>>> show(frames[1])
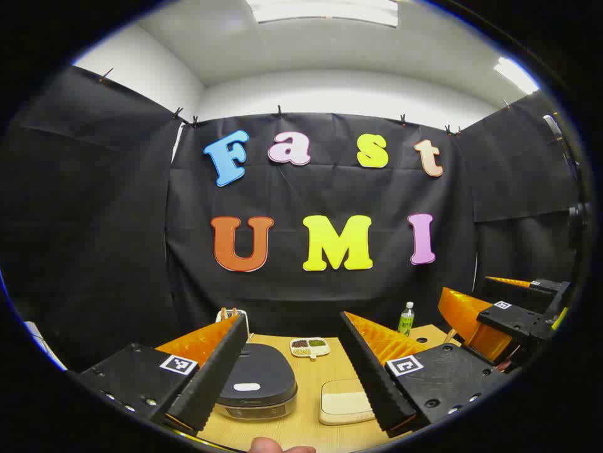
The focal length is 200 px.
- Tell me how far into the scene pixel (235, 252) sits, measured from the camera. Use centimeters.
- 92.2cm
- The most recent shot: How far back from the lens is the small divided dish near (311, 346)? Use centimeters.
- 64.9cm
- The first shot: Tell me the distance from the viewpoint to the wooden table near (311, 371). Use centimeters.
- 48.9cm
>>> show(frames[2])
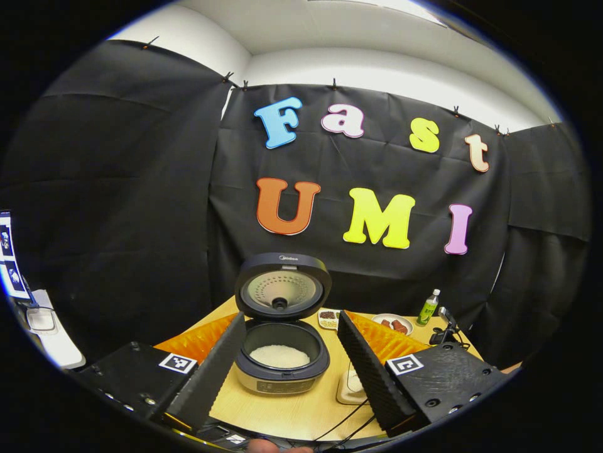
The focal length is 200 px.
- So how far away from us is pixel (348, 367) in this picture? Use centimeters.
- 44.0cm
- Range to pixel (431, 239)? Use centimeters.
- 85.4cm
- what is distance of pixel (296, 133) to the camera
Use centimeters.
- 91.9cm
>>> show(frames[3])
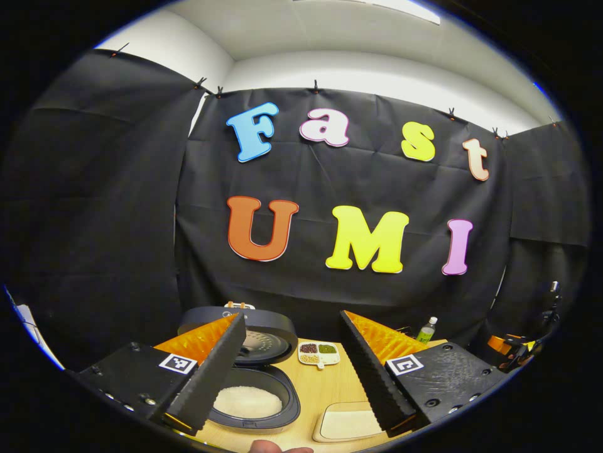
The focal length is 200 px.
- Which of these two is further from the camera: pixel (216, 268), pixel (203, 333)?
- pixel (216, 268)
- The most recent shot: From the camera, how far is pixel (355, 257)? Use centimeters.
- 80.3cm
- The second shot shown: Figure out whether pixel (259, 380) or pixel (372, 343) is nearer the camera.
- pixel (372, 343)
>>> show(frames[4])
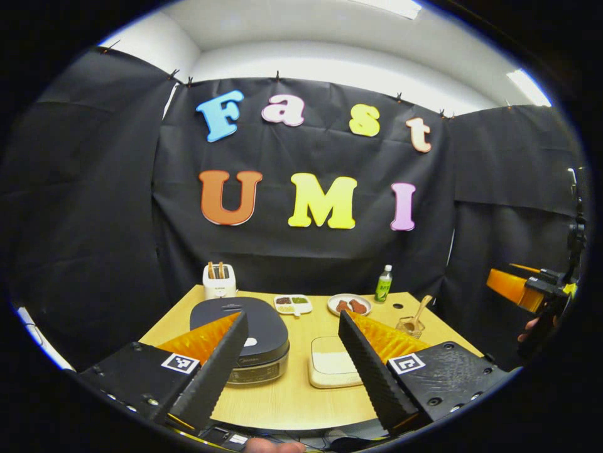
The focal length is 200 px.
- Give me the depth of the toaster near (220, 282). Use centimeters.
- 61.5cm
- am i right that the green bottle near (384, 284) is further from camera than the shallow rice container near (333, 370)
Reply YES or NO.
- YES
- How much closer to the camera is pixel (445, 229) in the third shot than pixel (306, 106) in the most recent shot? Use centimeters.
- 15.5cm
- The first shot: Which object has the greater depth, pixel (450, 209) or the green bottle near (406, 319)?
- pixel (450, 209)
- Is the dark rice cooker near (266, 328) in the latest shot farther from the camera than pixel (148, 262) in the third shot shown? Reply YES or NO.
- NO
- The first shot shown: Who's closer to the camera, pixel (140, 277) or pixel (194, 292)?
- pixel (140, 277)
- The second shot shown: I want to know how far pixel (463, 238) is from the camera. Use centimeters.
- 78.1cm
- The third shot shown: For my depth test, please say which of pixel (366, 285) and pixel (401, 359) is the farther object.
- pixel (366, 285)
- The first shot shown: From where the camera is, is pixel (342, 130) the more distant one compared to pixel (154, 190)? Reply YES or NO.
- YES
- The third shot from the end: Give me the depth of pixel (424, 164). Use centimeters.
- 84.7cm
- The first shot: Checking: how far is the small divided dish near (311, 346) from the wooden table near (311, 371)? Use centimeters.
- 16.0cm
